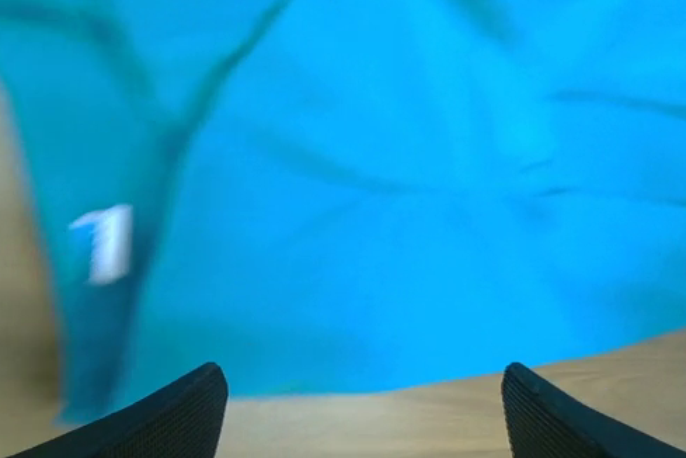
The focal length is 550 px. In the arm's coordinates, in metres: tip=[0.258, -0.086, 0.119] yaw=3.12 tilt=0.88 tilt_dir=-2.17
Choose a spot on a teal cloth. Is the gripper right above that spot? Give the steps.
Teal cloth: pixel (397, 174)
Where the gripper would land: (238, 317)
Error right in the image ≈ 0.083 m
Error up in the image ≈ 0.061 m
Image right, in the arm's axes = (cos(yaw), sin(yaw)) = (cos(3.12), sin(3.12)) = (-1.000, 0.022)
Image up, in the arm's axes = (-sin(yaw), cos(yaw)) = (-0.022, -1.000)
Move = error right * image right + error up * image up = 0.083 * (-1.000, 0.022) + 0.061 * (-0.022, -1.000) = (-0.084, -0.059) m
Goal = tip + move = (0.258, -0.086) + (-0.084, -0.059) = (0.174, -0.145) m
Distance to move = sqrt((-0.084)^2 + (-0.059)^2) = 0.103 m
Lined up (within 0.02 m)? 0.103 >= 0.02, so no
